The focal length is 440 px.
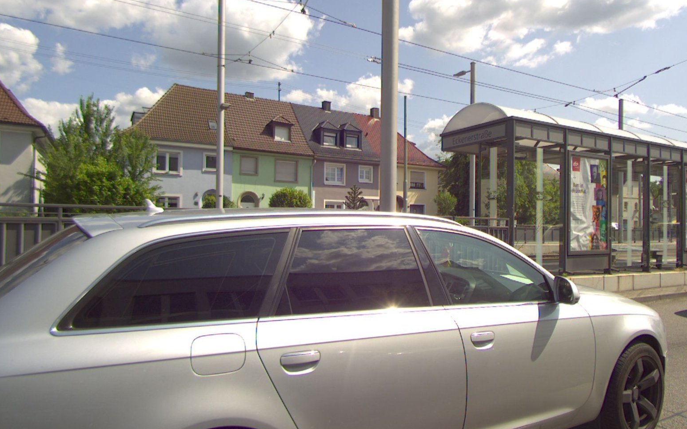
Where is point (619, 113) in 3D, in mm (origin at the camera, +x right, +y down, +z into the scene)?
(17037, -6013, 26520)

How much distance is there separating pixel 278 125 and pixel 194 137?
6.99 m

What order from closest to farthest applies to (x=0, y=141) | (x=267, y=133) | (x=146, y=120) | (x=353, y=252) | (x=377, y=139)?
(x=353, y=252) < (x=377, y=139) < (x=0, y=141) < (x=146, y=120) < (x=267, y=133)

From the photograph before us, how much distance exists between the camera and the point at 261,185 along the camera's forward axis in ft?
105

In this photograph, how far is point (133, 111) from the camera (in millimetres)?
30956

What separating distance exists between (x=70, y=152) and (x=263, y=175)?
1236cm

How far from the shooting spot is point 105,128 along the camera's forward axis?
2515 cm

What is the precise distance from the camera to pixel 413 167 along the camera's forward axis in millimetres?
38885

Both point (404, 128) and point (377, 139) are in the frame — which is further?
point (404, 128)

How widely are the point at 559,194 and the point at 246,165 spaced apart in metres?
26.4

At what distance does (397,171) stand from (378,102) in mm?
32089

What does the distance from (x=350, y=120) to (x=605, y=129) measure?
3192cm

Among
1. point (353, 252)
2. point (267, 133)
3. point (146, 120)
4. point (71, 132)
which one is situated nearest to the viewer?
point (353, 252)

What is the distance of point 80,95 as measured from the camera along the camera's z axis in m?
24.6

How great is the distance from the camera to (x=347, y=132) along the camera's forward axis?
121ft

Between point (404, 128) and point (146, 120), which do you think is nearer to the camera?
point (146, 120)

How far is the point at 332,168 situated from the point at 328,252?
107ft

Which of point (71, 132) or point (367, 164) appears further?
point (367, 164)

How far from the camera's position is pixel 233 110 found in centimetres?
3402

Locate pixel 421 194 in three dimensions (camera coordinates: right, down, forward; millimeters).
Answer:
(7052, -1701, 39309)

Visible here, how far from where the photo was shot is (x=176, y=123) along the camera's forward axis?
30273mm

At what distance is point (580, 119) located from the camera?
9011mm

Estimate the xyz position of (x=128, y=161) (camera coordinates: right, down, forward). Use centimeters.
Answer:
(-1196, -283, 2469)
